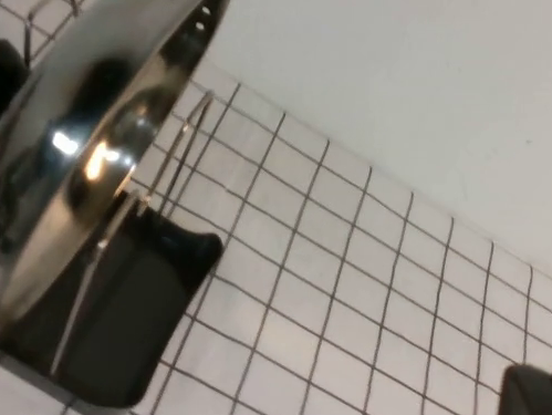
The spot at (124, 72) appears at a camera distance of 10.5in.
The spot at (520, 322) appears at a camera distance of 24.7in.
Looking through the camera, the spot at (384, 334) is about 21.4in away.
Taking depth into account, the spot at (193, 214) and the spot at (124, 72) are 10.3in apart.
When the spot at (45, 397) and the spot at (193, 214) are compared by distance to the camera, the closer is the spot at (45, 397).
